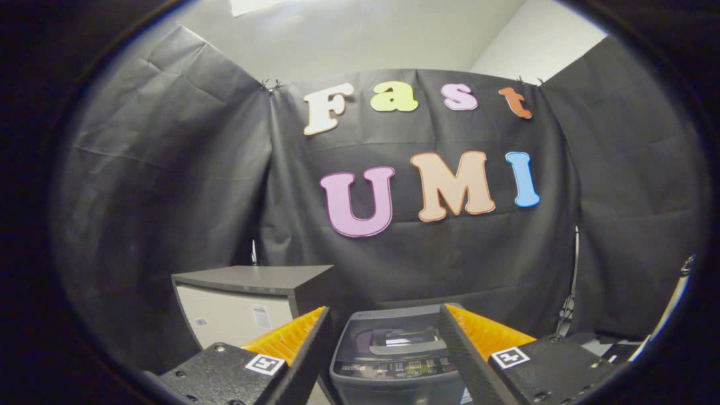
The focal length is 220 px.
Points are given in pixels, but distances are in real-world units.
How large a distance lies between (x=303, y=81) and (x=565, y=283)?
1869 mm

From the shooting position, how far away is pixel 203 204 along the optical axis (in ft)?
2.040

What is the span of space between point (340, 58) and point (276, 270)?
56.54 inches

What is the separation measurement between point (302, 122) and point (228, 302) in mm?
910

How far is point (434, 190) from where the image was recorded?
0.798m

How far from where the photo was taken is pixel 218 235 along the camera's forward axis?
25.61 inches

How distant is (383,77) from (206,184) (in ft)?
3.249

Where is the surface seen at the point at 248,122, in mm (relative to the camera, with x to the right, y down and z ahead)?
(-533, -433, 862)

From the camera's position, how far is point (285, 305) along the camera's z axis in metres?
0.318

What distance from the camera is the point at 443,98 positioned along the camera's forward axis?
88.6cm

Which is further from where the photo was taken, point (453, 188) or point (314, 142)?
point (314, 142)

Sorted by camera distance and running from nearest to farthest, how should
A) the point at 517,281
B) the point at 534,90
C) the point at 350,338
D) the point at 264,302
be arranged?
the point at 264,302, the point at 350,338, the point at 517,281, the point at 534,90

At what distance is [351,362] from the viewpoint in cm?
35.9

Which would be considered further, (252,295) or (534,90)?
(534,90)

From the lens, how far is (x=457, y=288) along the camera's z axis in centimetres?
73.7

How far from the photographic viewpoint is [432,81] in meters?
0.917

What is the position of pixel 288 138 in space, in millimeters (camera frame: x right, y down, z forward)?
(-342, -344, 948)
